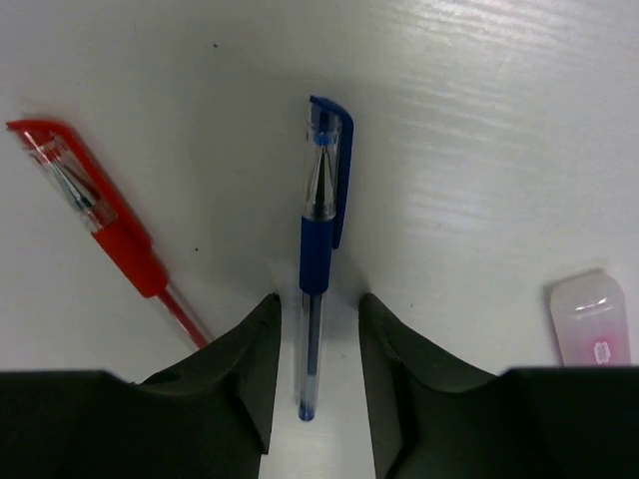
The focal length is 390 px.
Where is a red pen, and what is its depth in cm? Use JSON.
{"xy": [56, 149], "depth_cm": 11.0}
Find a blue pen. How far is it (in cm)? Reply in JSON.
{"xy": [326, 169], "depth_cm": 11.2}
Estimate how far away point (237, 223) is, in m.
0.129
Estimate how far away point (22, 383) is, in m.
0.033
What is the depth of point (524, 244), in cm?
13.3
